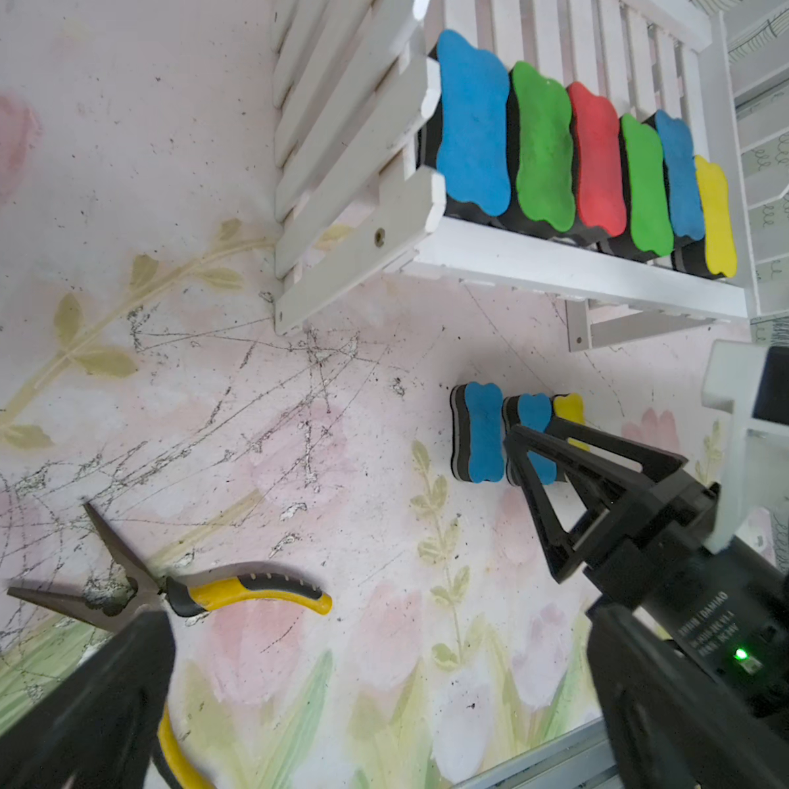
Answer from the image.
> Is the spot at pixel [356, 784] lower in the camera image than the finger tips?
Yes.
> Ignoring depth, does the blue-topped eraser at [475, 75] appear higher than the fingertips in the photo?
Yes.
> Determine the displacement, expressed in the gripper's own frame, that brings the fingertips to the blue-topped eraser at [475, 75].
You'd move 1.6 in right, 4.4 in up and 6.2 in forward.
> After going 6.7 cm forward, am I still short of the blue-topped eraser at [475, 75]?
Yes.
